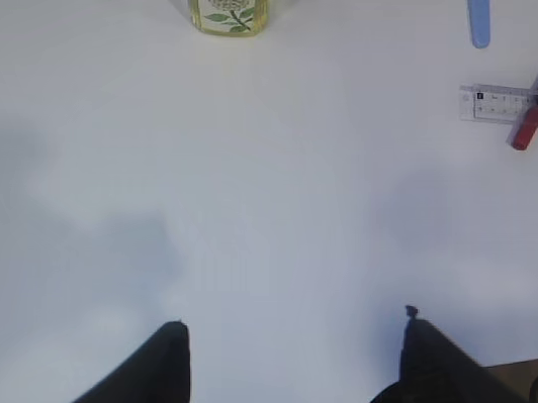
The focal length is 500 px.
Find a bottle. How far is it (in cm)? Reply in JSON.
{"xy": [219, 17], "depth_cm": 36.8}
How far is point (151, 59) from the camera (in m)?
0.38
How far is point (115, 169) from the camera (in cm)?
36.4
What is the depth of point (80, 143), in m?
0.36
